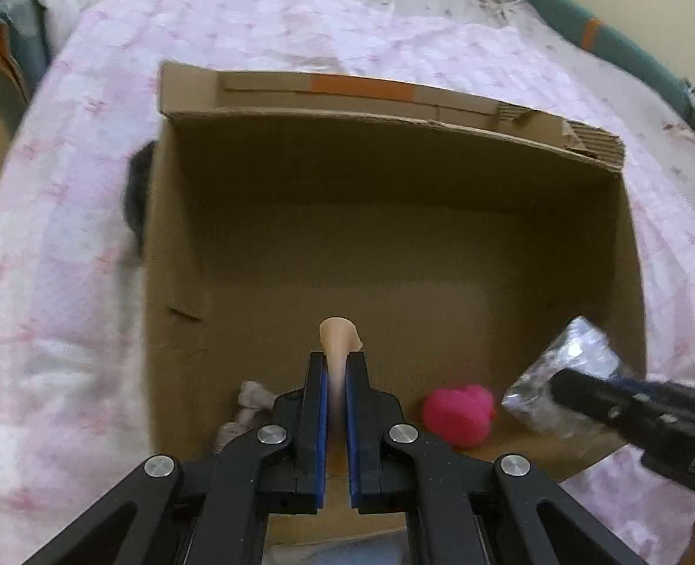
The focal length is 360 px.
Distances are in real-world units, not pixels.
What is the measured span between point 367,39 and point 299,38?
0.11 meters

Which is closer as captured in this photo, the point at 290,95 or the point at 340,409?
the point at 340,409

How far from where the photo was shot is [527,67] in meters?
0.63

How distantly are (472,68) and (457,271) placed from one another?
19.97 inches

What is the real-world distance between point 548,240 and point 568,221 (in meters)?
0.03

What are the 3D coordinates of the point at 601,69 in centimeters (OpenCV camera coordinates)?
(78.9, -63.6, 77.1)

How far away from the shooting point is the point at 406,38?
544 millimetres

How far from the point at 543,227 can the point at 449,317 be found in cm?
12.2

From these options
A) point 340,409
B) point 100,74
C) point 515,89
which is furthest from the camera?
point 515,89

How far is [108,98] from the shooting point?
0.31 m

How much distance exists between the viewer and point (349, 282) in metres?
0.24

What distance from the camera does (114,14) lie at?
1.132 ft

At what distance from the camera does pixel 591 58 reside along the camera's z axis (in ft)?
2.67

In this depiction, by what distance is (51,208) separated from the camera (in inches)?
9.10

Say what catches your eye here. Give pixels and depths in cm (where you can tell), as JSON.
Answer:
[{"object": "crinkled clear plastic bag", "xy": [570, 355]}, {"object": "pink plush", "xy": [459, 411], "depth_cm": 20.8}, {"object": "open cardboard box", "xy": [280, 195], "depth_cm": 22.7}]

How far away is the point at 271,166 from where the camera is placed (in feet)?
0.61

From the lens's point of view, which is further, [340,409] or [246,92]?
[246,92]

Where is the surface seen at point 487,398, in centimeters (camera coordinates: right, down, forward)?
(9.4, 7.8, 22.3)
